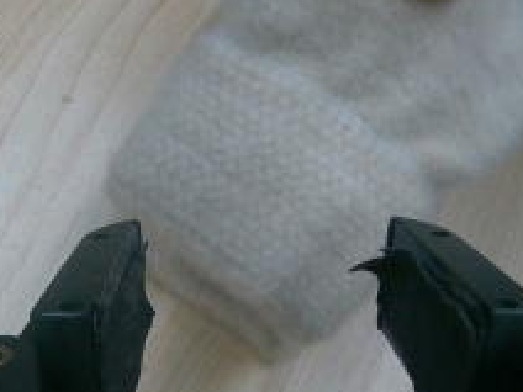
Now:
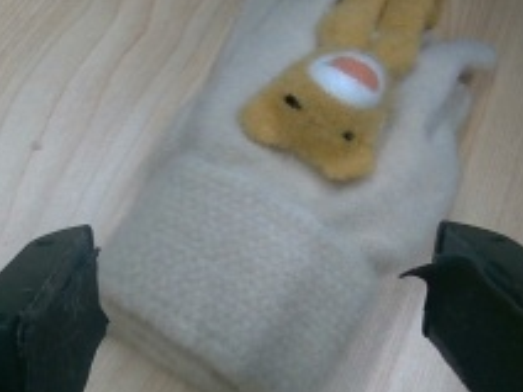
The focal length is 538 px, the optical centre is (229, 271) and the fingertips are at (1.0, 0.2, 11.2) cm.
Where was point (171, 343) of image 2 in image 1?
[183, 265]
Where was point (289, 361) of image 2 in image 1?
[315, 291]
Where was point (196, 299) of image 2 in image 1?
[214, 221]
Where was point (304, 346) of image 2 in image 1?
[333, 277]
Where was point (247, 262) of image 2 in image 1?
[275, 182]
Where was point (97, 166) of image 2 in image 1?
[125, 119]
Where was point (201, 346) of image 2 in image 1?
[216, 271]
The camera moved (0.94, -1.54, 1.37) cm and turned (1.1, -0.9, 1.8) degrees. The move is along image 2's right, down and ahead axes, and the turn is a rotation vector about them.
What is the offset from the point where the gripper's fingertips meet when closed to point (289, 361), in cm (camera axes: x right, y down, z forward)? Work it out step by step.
Match in image 1: (315, 291)
Lens distortion: small
Corrected for the turn = (315, 291) rotated by (-1.1, 0.9, -1.8) degrees = (325, 299)
Parallax in y = 299 - 361 = -62 px
Pixels from centre = 299 - 271 = 28 px
Depth = (focal length * move down - pixels from centre * move ahead) / parallax = (538 * (-1.54) - 28 * 1.37) / (-62) = (-828.52 - 38.36) / (-62) = -866.88 / (-62) = 14.0 cm
Right of the camera = (x - centre x) * depth / focal length = (289 - 229) * 14.0 / 538 = 1.6 cm
Down from the camera = (y - centre y) * depth / focal length = (361 - 271) * 14.0 / 538 = 2.3 cm
Offset = (right, down, depth) - fingertips = (1.6, 2.3, 14.0) - (1.0, 0.2, 11.2) = (0.6, 2.1, 2.8) cm
Between the fingers? no
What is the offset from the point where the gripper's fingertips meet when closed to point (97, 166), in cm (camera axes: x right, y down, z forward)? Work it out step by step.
Match in image 1: (125, 119)
Lens distortion: small
Corrected for the turn = (125, 119) rotated by (-1.1, 0.9, -1.8) degrees = (130, 134)
Parallax in x = 130 - 97 = 33 px
Pixels from centre = 130 - 229 = -99 px
Depth = (focal length * move right - pixels from centre * move ahead) / parallax = (538 * 0.94 - (-99) * 1.37) / 33 = (505.72 - (-135.63)) / 33 = 641.35 / 33 = 19.4 cm
Right of the camera = (x - centre x) * depth / focal length = (97 - 229) * 19.4 / 538 = -4.8 cm
Down from the camera = (y - centre y) * depth / focal length = (166 - 271) * 19.4 / 538 = -3.8 cm
Offset = (right, down, depth) - fingertips = (-4.8, -3.8, 19.4) - (1.0, 0.2, 11.2) = (-5.8, -4.0, 8.2) cm
Between the fingers? no
